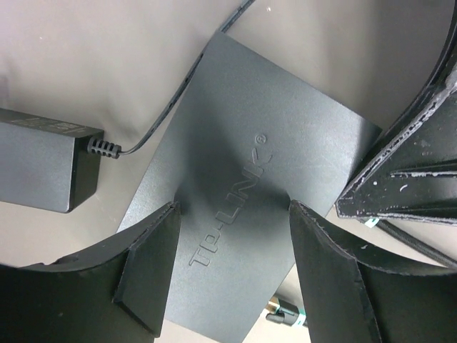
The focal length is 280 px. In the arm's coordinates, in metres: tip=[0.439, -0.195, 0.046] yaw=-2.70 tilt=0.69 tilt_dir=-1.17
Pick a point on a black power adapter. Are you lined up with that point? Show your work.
Black power adapter: pixel (48, 168)
Spot straight below the gripper: (233, 206)
Gap right in the image ≈ -0.094 m
Gap up in the image ≈ 0.023 m
Image right, in the arm's axes = (cos(yaw), sin(yaw)) = (cos(-2.70), sin(-2.70)) = (-0.904, -0.427)
Image up, in the arm's axes = (-sin(yaw), cos(yaw)) = (0.427, -0.904)
Move = gap right * image right + gap up * image up = -0.094 * (-0.904, -0.427) + 0.023 * (0.427, -0.904) = (0.095, 0.019) m
New position = tip + move = (0.439, -0.195) + (0.095, 0.019) = (0.534, -0.176) m
Length of the move = sqrt(0.095^2 + 0.019^2) = 0.097 m
Lined up (within 0.02 m)? 0.097 >= 0.02, so no
